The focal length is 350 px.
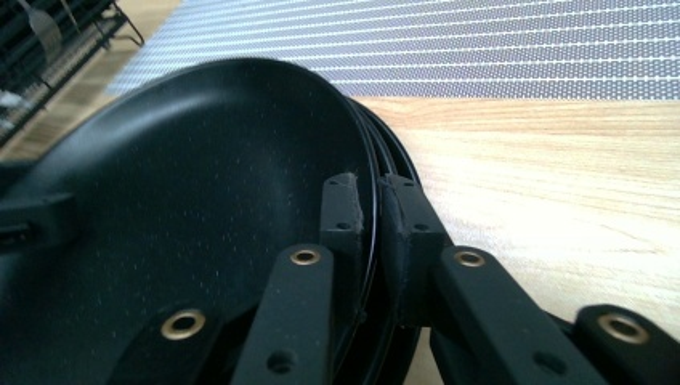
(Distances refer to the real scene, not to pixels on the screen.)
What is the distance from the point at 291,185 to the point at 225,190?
0.131 feet

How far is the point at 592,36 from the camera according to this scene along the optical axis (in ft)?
0.580

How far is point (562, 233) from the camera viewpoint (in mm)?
133

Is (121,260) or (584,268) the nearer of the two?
(584,268)

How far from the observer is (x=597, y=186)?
0.137m

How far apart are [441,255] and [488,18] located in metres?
0.192

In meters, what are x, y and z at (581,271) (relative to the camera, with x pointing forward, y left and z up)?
(0.124, -0.087, -0.029)

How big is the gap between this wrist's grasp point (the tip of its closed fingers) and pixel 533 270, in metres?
0.070

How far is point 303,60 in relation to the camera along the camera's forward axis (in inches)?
9.90

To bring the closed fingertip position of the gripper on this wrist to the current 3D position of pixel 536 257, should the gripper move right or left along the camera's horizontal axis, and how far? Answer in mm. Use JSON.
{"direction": "right", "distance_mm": 66}

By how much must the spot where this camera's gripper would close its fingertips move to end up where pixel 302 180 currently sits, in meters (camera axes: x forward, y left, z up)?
(0.057, 0.027, 0.012)

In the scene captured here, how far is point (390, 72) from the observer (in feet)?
0.699

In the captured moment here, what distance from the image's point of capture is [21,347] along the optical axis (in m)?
0.158

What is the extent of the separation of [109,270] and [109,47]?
13.03 inches

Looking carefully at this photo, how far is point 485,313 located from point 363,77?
0.188 m

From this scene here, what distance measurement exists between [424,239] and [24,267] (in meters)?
0.215

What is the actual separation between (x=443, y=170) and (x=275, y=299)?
124mm

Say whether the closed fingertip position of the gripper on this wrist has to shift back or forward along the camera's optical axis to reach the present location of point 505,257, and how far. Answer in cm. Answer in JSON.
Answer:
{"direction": "forward", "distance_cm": 2.3}

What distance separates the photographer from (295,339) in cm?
5.2

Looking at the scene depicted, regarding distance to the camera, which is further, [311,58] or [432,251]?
[311,58]

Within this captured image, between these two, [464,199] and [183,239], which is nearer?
[464,199]

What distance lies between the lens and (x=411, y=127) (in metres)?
0.185

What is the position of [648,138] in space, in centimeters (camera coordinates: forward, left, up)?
(14.1, -12.6, 2.2)

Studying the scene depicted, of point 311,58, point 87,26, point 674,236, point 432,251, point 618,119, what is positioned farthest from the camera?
point 87,26

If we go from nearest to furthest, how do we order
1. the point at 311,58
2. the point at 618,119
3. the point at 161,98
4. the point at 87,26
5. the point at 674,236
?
the point at 674,236
the point at 618,119
the point at 161,98
the point at 311,58
the point at 87,26

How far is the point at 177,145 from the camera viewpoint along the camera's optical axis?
209 mm

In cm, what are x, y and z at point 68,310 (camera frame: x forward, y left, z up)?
(17.0, 13.3, -5.8)
